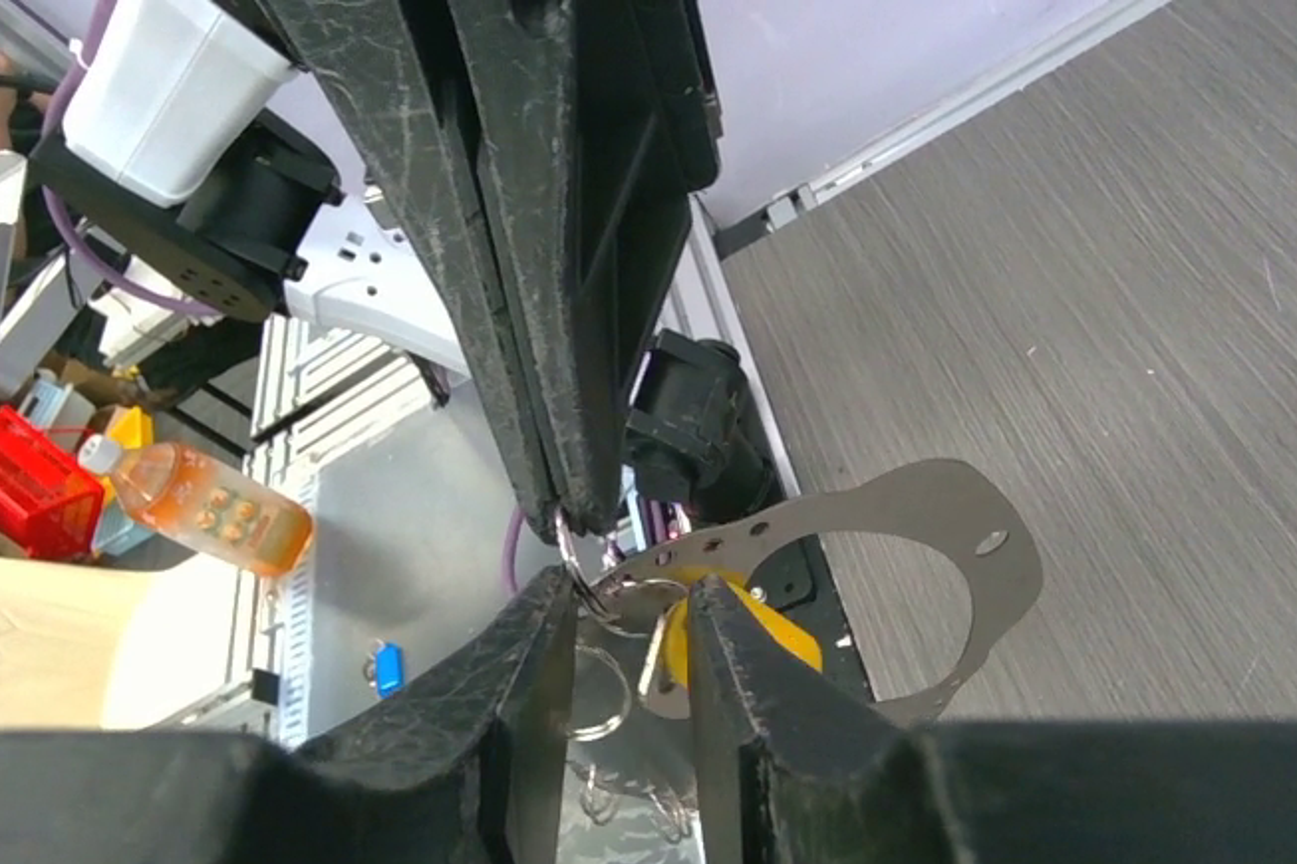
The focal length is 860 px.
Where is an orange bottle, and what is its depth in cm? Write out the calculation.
Location: (189, 497)
Opposite edges: (84, 445), (303, 554)
Size in the image = √((303 - 84)² + (554 - 445)²) = 245 px
True size ≈ 20.3 cm
Distance = focal length · true size / size in the image = 860 · 20.3 / 245 = 71.3 cm
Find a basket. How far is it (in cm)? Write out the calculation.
Location: (26, 487)
Opposite edges: (2, 532), (63, 451)
Size in the image = √((63 - 2)² + (532 - 451)²) = 101 px
True size ≈ 29.2 cm
Distance = focal length · true size / size in the image = 860 · 29.2 / 101 = 248.6 cm
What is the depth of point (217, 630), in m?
0.855
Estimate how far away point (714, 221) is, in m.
0.786
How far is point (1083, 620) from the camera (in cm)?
45.5
